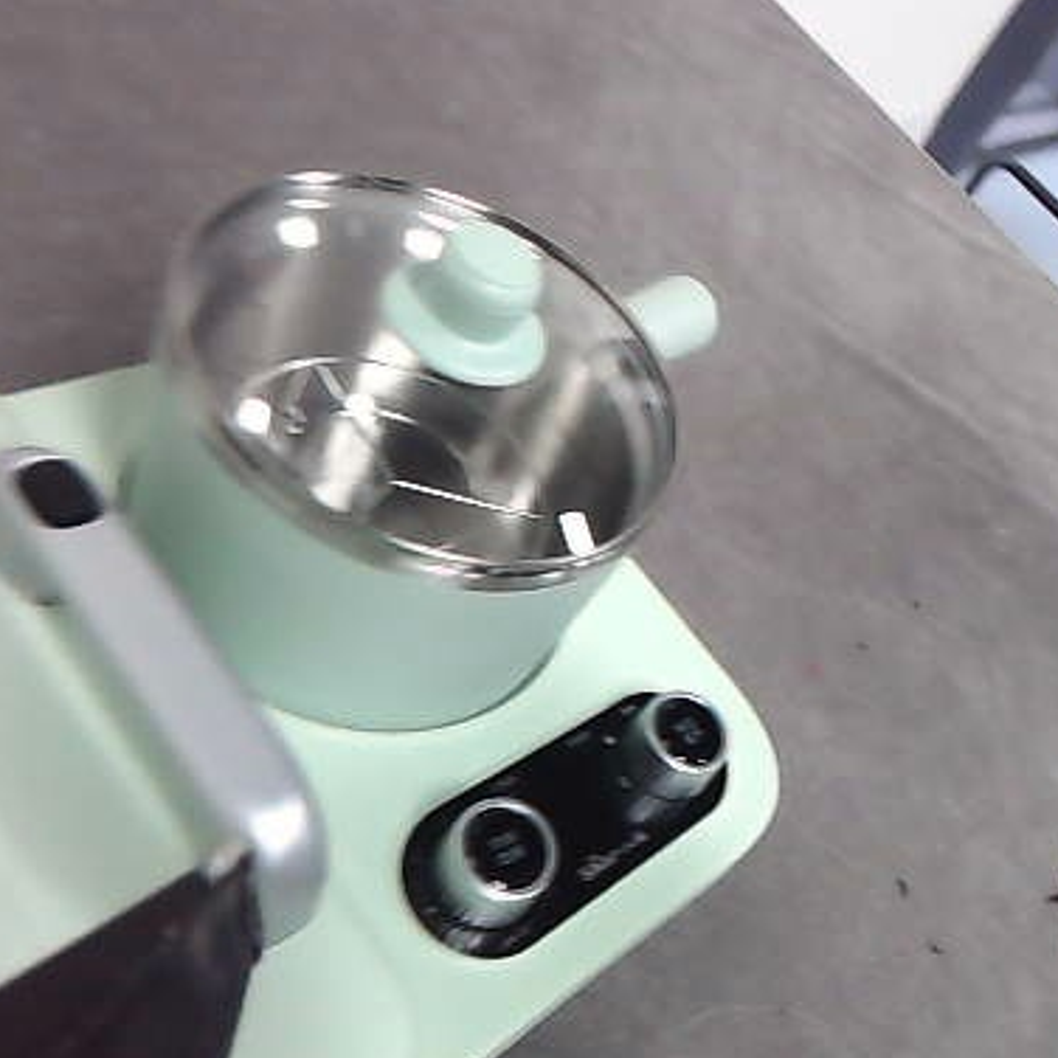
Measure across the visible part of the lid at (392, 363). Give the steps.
Real size ≈ 15.2 cm
Endpoints: (193, 244), (642, 513)
Size in pixels = sqrt((642 - 193)^2 + (513 - 244)^2) = 523 px
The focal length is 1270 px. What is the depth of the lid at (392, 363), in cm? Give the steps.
Distance from the camera = focal length * real size / size in pixels = 1270 * 15.2 / 523 = 36.9 cm
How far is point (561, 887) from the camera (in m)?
0.398
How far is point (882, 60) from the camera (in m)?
1.361
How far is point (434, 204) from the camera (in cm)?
42.4
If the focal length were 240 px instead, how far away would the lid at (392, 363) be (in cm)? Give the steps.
Distance from the camera = focal length * real size / size in pixels = 240 * 15.2 / 523 = 7.0 cm
